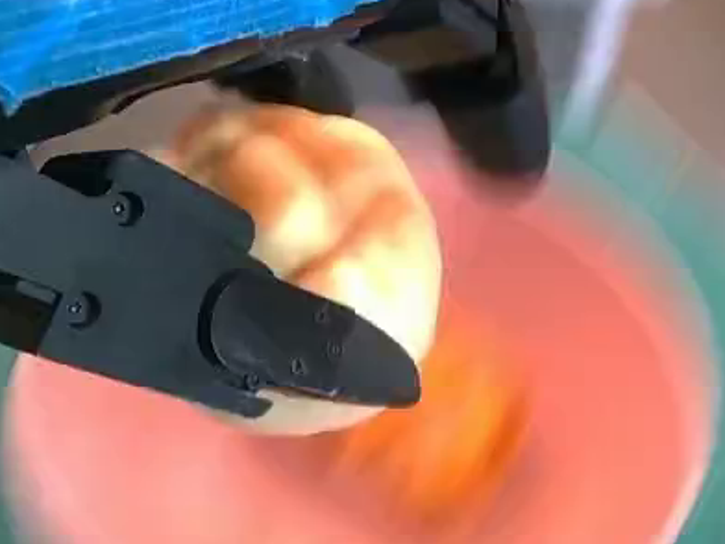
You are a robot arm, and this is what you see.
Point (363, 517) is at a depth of 0.236 m.
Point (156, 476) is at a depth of 0.206 m.
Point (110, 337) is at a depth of 0.083 m.
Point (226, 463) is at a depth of 0.232 m.
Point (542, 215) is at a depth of 0.253 m.
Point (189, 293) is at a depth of 0.091 m.
